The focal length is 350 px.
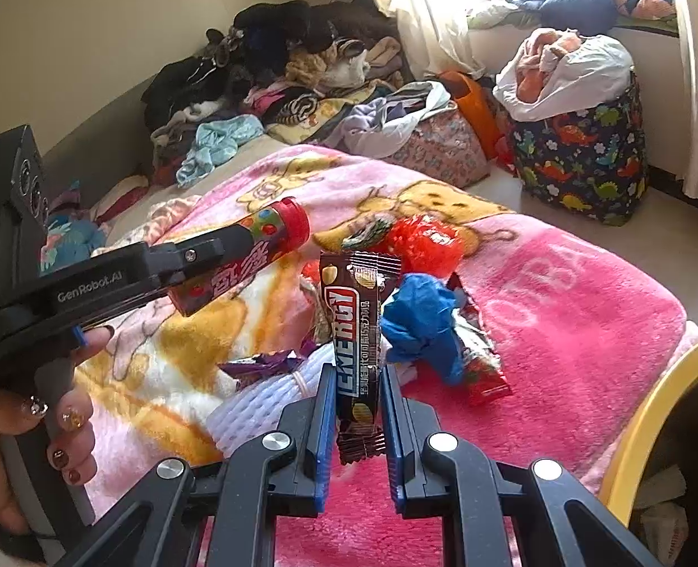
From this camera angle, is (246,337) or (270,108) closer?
(246,337)

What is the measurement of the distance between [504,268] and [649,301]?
140 millimetres

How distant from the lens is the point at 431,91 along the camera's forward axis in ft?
4.101

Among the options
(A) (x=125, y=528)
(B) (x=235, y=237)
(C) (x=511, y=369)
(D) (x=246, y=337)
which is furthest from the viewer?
(D) (x=246, y=337)

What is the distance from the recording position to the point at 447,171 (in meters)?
1.317

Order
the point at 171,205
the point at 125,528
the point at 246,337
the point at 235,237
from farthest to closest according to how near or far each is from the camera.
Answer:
the point at 171,205 → the point at 246,337 → the point at 235,237 → the point at 125,528

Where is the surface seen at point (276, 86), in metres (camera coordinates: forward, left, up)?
(1.444, 0.356, 0.953)

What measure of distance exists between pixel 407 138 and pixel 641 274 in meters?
1.124

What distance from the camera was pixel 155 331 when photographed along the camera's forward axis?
1.283 ft

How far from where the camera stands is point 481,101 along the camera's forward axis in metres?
1.335

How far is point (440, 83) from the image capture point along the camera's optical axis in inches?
49.95

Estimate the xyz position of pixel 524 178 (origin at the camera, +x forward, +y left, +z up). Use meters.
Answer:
(1.127, -0.652, 0.398)

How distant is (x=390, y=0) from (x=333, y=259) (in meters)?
2.011

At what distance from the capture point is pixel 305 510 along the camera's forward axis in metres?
0.065

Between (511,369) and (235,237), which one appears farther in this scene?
(511,369)

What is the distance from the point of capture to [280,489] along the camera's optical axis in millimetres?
66

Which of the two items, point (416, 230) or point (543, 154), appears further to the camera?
point (543, 154)

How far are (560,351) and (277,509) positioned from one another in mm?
218

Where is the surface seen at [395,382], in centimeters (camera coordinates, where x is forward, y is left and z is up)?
(10.7, -1.5, -3.2)

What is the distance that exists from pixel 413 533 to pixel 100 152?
2.347 metres

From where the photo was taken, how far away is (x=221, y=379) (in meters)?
0.291

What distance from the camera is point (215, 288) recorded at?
0.571ft

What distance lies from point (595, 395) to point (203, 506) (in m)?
0.227
